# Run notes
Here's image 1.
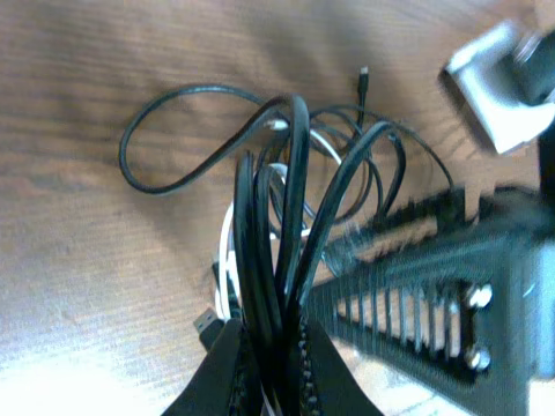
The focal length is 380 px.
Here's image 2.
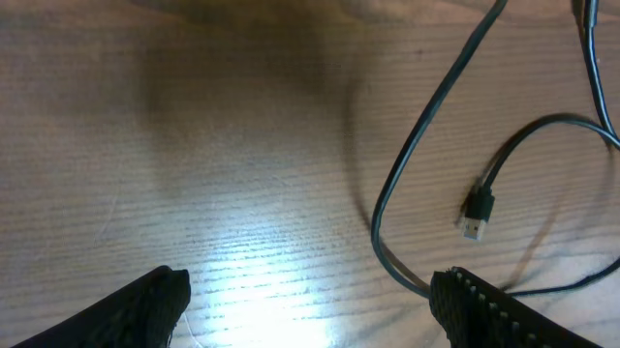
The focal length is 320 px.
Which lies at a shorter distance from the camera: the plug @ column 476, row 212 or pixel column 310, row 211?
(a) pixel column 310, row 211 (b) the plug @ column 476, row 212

a

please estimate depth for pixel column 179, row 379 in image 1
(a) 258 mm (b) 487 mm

a

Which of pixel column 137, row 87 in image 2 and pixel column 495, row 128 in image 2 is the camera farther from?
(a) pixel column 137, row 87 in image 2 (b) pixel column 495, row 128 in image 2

b

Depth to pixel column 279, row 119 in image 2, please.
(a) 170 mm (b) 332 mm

a

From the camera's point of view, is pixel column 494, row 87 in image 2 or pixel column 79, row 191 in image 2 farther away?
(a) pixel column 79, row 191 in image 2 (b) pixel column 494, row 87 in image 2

b

